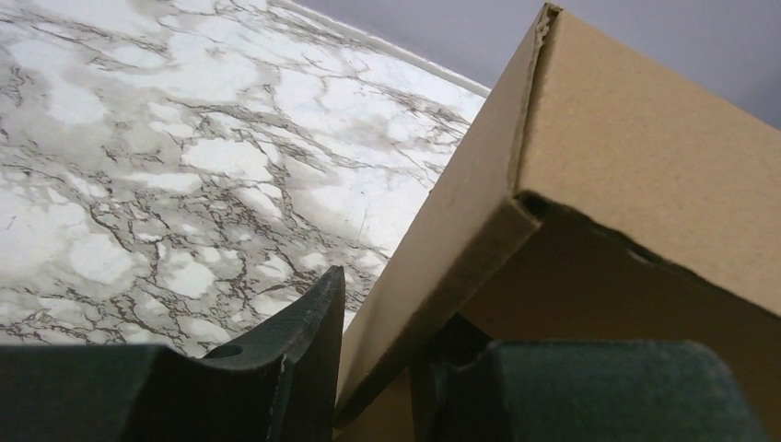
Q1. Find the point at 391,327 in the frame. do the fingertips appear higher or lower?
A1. Higher

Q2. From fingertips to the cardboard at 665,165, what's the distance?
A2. About 10.3 cm

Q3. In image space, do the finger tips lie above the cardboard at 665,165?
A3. No

